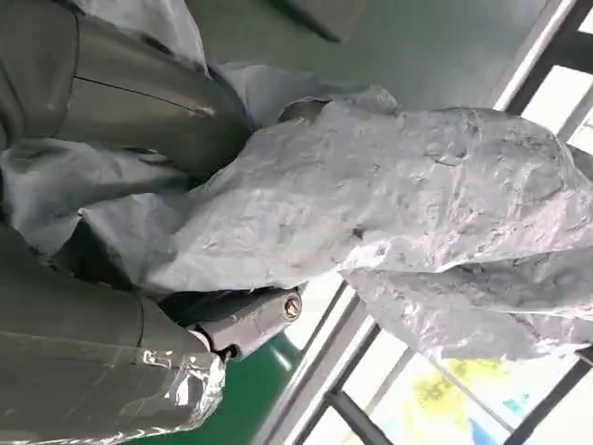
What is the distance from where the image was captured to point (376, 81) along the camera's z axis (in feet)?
1.390

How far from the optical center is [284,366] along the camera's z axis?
0.736 metres

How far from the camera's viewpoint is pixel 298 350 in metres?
0.738

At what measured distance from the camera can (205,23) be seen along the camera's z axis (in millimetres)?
272
